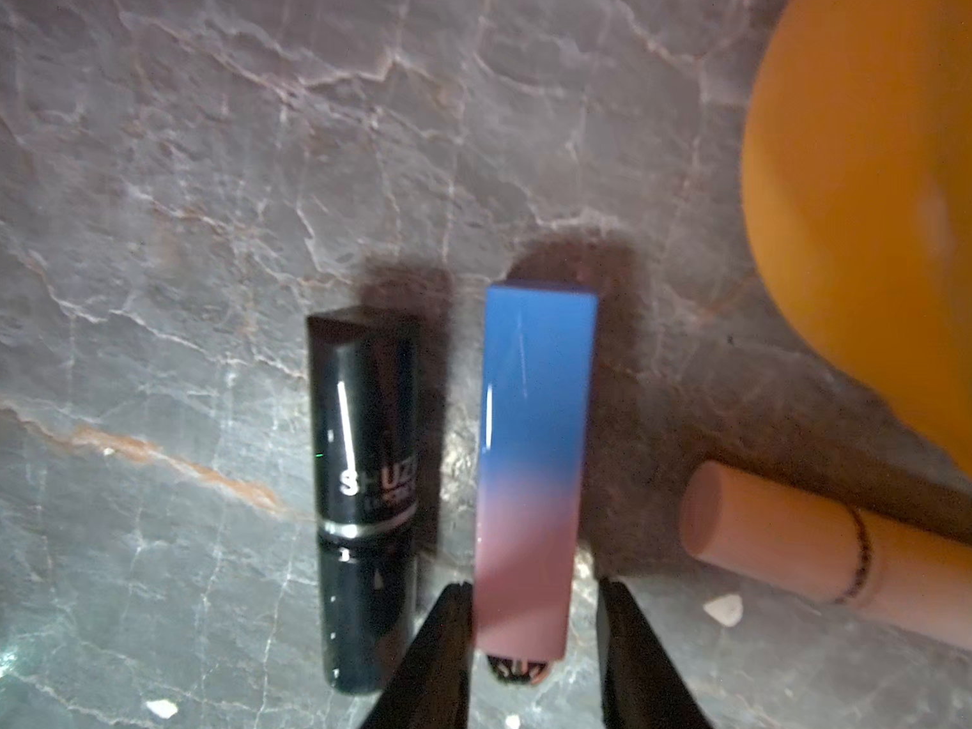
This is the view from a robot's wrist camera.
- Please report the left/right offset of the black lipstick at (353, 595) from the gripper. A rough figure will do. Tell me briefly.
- That's 4 centimeters left.
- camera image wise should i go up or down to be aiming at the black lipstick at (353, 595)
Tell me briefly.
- Move the hand up.
